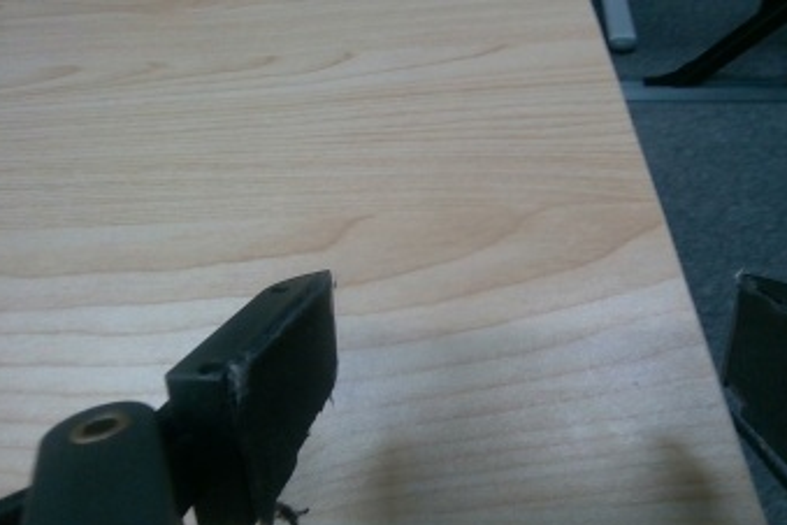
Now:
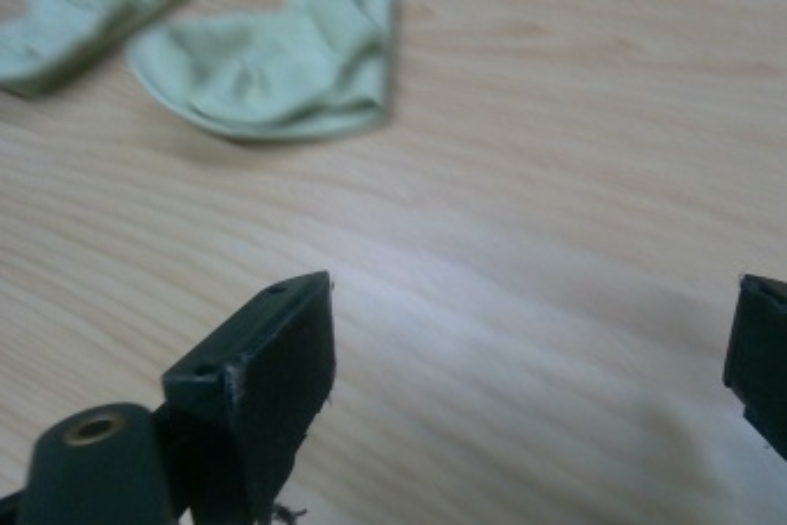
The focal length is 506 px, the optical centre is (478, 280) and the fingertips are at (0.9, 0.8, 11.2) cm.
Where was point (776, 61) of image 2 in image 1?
[279, 52]
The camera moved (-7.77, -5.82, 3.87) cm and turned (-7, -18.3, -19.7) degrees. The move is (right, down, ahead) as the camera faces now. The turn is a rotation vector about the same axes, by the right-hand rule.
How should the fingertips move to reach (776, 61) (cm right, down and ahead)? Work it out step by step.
Match in image 1: (279, 52)
Lens distortion: small
Corrected for the turn = (279, 52) rotated by (7, 18.3, 19.7) degrees = (539, -42)
Disparity in x = 539 - 776 = -237 px
Pixels from centre = 539 - 478 = 61 px
Depth = (focal length × move right - pixels from centre × move ahead) / disparity = (506 × (-7.77) - 61 × 3.87) / (-237) = (-3931.62 - 236.07) / (-237) = -4167.69 / (-237) = 17.6 cm
Right of the camera ≈ 10.5 cm
Down from the camera ≈ -7.7 cm
Offset = (right, down, depth) - fingertips = (10.5, -7.7, 17.6) - (0.9, 0.8, 11.2) = (9.6, -8.5, 6.4) cm
Would closing now pinch that exact spot? no
